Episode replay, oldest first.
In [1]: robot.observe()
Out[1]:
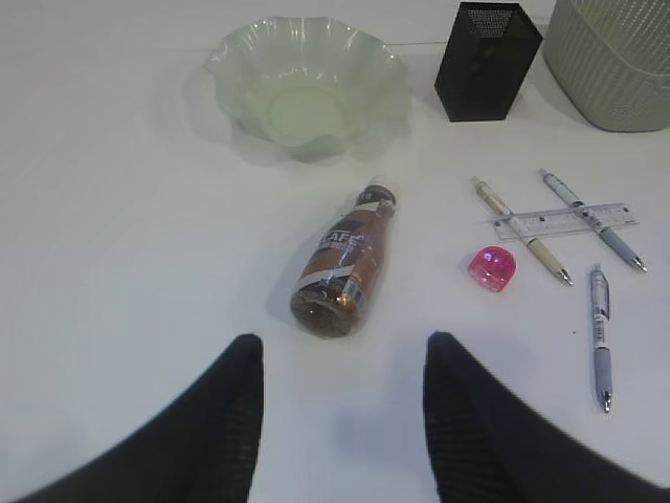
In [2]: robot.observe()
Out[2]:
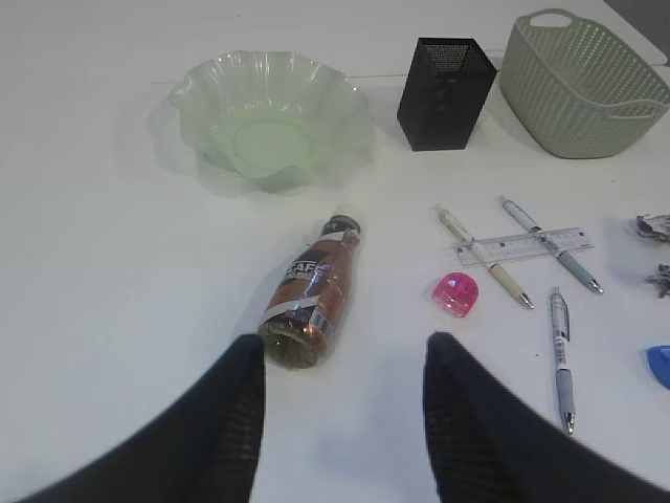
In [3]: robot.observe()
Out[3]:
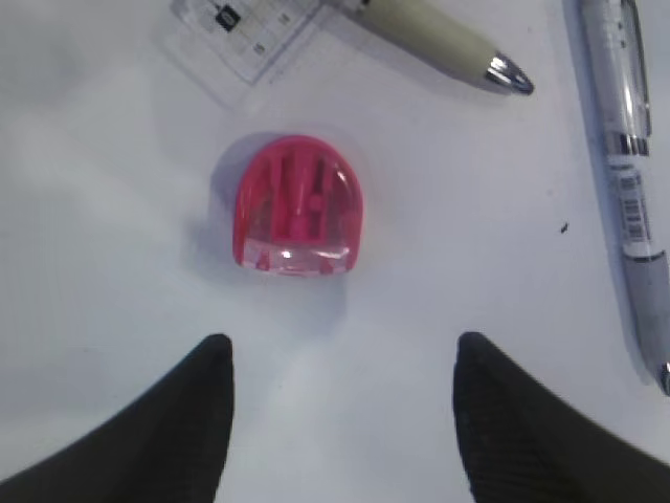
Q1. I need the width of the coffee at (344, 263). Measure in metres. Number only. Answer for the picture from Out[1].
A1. 0.057

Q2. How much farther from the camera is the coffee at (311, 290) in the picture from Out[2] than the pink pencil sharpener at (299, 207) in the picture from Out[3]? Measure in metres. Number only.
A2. 0.263

